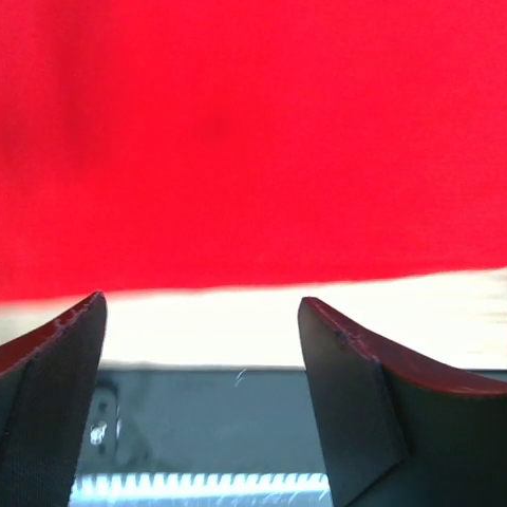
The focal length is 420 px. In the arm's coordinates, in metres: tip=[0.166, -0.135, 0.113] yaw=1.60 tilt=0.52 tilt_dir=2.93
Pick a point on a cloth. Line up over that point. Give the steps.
Cloth: at (132, 145)
Where the gripper would land: (183, 222)
Offset right in the image ≈ -0.027 m
Offset up in the image ≈ 0.045 m
Image right, in the arm's axes = (cos(yaw), sin(yaw)) = (cos(1.60), sin(1.60)) = (-0.029, 1.000)
Image up, in the arm's axes = (-sin(yaw), cos(yaw)) = (-1.000, -0.029)
Move = offset right * image right + offset up * image up = -0.027 * (-0.029, 1.000) + 0.045 * (-1.000, -0.029) = (-0.044, -0.028) m
New position = tip + move = (0.166, -0.135) + (-0.044, -0.028) = (0.122, -0.163) m
Distance to move = sqrt((-0.044)^2 + (-0.028)^2) = 0.052 m
Lined up already (within 0.02 m)? 0.052 >= 0.02, so no
